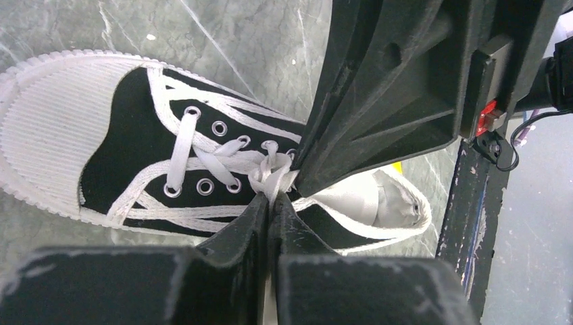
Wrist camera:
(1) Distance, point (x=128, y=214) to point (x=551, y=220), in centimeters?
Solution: Point (x=128, y=214) and point (x=551, y=220) are 66.3 cm apart.
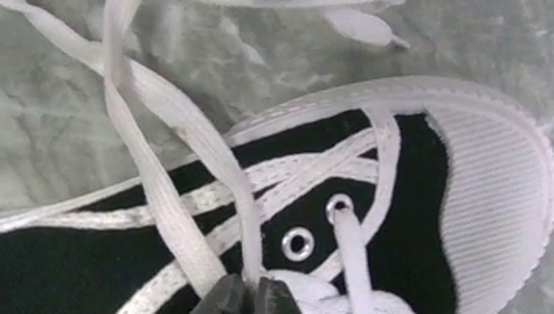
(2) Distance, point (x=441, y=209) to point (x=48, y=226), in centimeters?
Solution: Point (x=441, y=209) and point (x=48, y=226) are 10.9 cm apart.
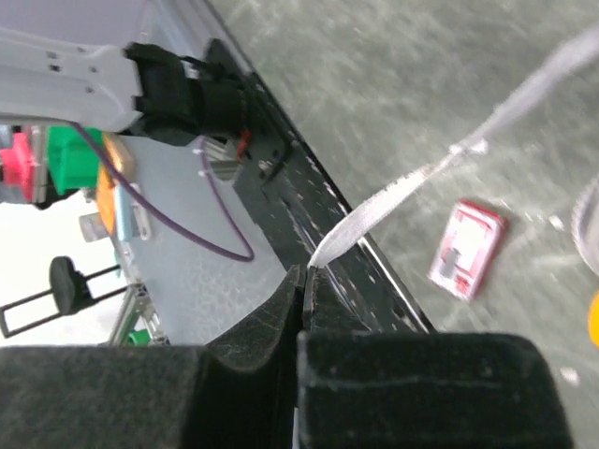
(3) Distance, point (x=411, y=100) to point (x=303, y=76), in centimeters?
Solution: Point (x=411, y=100) and point (x=303, y=76) are 13.4 cm apart.
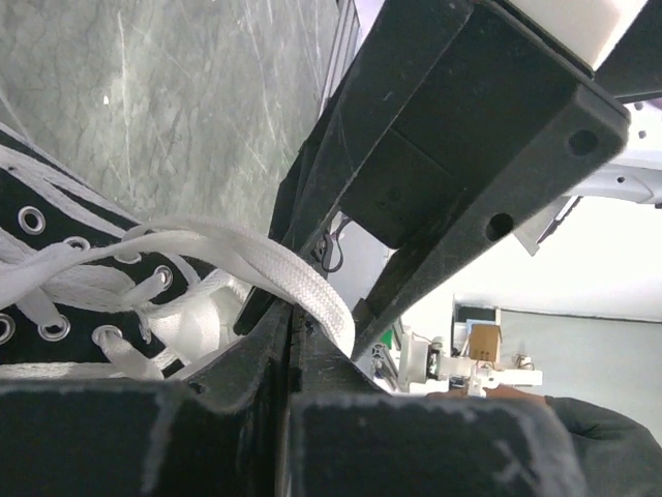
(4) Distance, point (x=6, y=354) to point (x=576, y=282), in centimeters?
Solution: Point (x=6, y=354) and point (x=576, y=282) are 357.2 cm apart.
